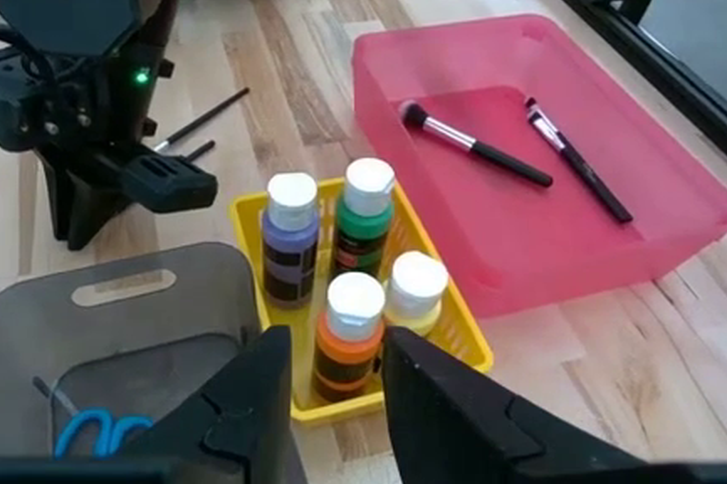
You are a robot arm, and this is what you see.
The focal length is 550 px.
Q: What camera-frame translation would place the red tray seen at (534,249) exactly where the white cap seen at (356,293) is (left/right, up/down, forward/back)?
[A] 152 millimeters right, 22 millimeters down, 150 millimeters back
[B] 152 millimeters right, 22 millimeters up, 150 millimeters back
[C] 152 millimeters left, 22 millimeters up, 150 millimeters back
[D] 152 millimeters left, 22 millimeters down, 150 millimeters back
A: [D] 152 millimeters left, 22 millimeters down, 150 millimeters back
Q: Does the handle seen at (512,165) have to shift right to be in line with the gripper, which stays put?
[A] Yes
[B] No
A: [B] No
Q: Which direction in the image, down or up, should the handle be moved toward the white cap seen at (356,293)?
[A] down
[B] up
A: [A] down
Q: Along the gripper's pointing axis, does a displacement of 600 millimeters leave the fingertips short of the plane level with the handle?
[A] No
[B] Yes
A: [A] No
